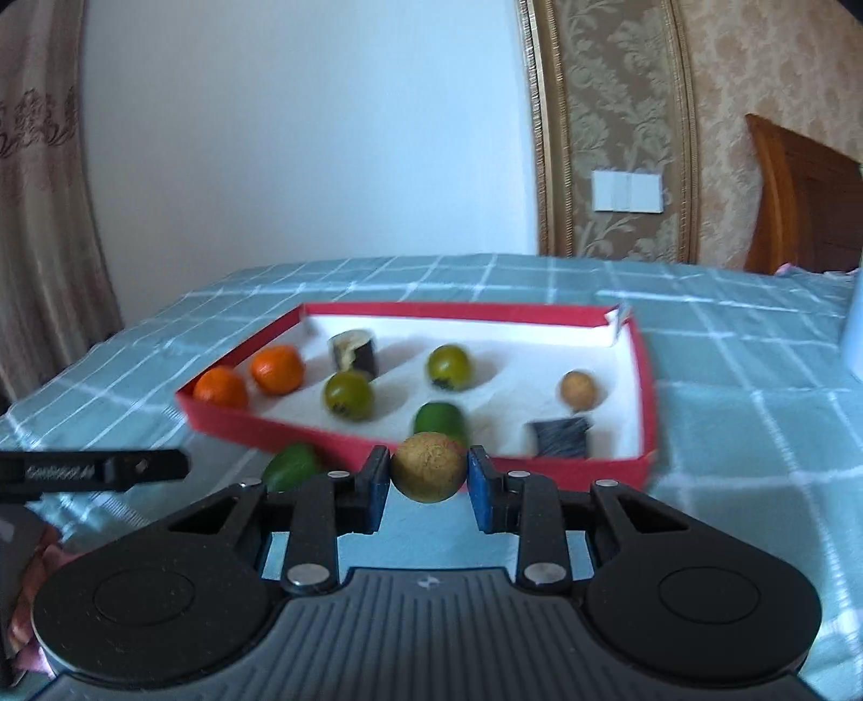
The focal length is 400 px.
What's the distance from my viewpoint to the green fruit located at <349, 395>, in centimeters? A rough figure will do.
25 centimeters
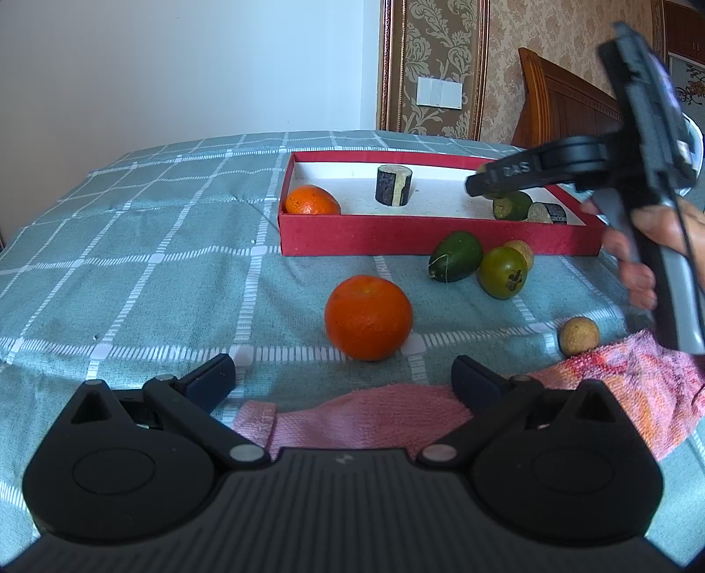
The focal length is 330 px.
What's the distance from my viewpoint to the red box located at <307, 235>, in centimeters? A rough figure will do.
23 centimeters
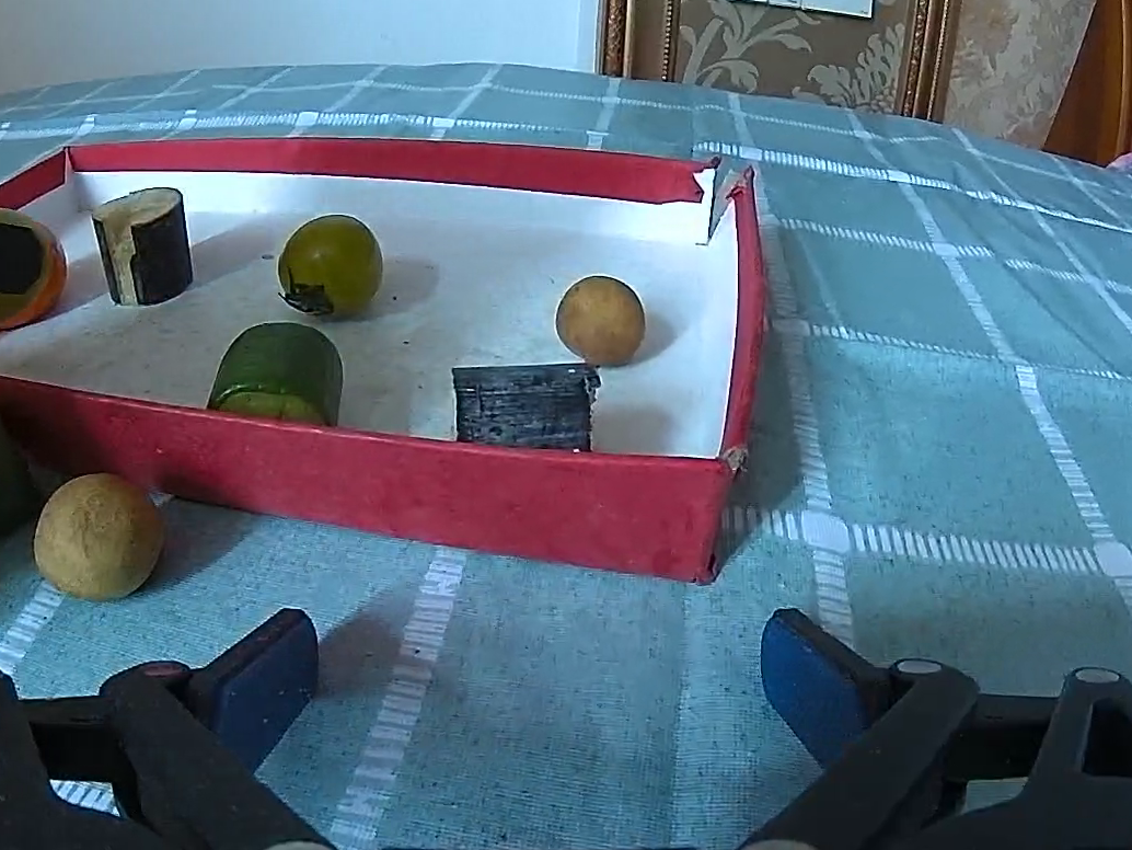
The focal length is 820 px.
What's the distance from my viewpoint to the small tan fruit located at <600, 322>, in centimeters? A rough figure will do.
23 centimeters
